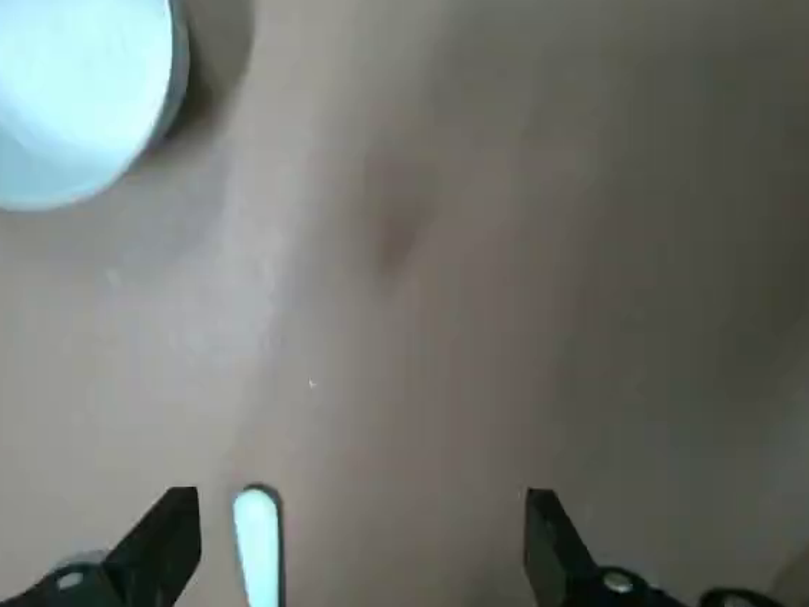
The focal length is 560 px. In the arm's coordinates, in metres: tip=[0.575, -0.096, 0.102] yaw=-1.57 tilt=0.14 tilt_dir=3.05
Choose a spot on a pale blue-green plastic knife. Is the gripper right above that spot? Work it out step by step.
Pale blue-green plastic knife: at (257, 517)
Where the gripper would land: (383, 368)
Offset right in the image ≈ -0.064 m
Offset up in the image ≈ -0.080 m
Image right, in the arm's axes = (cos(yaw), sin(yaw)) = (cos(-1.57), sin(-1.57)) = (0.001, -1.000)
Image up, in the arm's axes = (-sin(yaw), cos(yaw)) = (1.000, 0.001)
Move = offset right × image right + offset up × image up = -0.064 × (0.001, -1.000) + (-0.080) × (1.000, 0.001) = (-0.080, 0.064) m
New position = tip + move = (0.575, -0.096) + (-0.080, 0.064) = (0.495, -0.032) m
Length of the move = √((-0.080)² + 0.064²) = 0.102 m
Lined up (within 0.02 m)? 0.102 ≥ 0.02, so no
